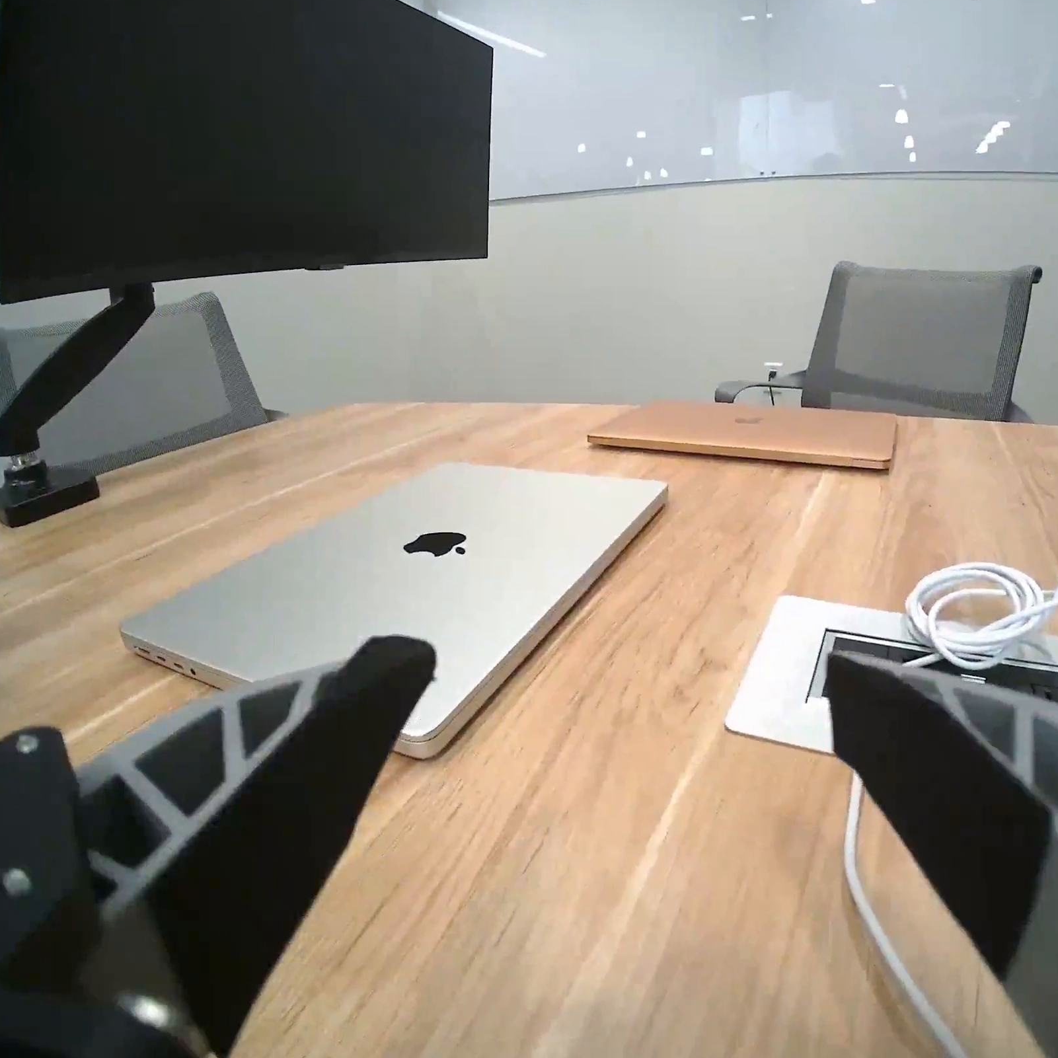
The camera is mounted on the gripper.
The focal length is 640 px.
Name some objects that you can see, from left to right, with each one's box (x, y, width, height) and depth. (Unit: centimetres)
silver laptop: [120, 463, 547, 295]; 38.6 cm
rose gold laptop: [587, 401, 309, 69]; 62.6 cm
gray mesh chair: [715, 262, 326, 158]; 124.4 cm

